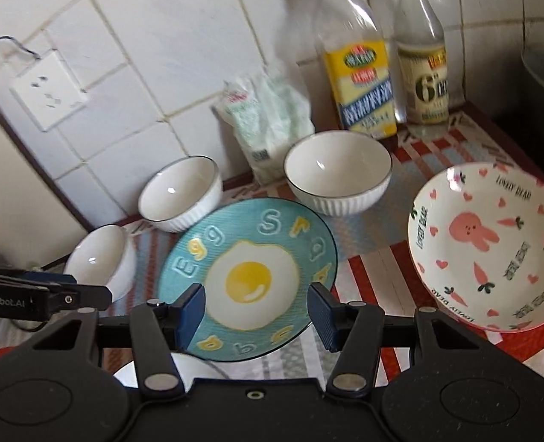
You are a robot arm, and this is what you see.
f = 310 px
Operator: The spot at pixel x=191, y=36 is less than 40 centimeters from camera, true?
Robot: Yes
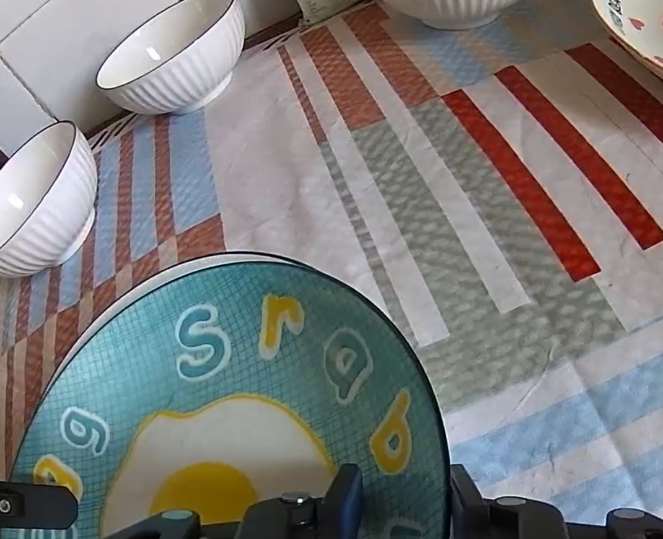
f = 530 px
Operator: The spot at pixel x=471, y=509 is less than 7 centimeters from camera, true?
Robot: No
